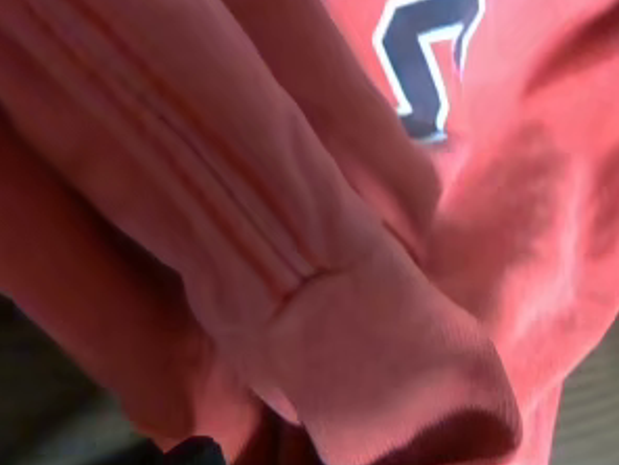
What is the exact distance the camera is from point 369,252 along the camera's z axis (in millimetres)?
89

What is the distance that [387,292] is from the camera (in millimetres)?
91

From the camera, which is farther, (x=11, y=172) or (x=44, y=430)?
(x=44, y=430)

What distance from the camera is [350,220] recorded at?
88mm

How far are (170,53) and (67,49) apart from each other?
1.0 cm

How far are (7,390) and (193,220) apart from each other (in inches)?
1.74

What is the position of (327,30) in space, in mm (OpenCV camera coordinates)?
(3, -29, 99)

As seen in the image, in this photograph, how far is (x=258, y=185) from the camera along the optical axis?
83mm

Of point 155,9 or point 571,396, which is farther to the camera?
point 571,396

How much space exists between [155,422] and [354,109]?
0.173 ft

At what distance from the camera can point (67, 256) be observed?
0.093 meters

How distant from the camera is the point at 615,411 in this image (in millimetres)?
226

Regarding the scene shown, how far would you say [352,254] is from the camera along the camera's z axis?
8.9cm

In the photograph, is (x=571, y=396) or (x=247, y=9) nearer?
(x=247, y=9)

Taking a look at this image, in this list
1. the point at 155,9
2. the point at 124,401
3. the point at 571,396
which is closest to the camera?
the point at 155,9

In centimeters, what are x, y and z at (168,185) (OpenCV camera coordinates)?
(-1.6, -0.5, 8.3)

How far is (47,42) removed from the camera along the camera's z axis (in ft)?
0.256

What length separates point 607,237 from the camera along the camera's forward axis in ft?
0.516

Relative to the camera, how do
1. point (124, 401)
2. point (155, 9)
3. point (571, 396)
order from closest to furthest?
point (155, 9), point (124, 401), point (571, 396)

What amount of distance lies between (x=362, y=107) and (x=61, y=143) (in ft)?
0.134

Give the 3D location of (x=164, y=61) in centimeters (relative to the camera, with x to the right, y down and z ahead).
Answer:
(-1.5, -1.9, 7.9)

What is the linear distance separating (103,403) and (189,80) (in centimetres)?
6.0
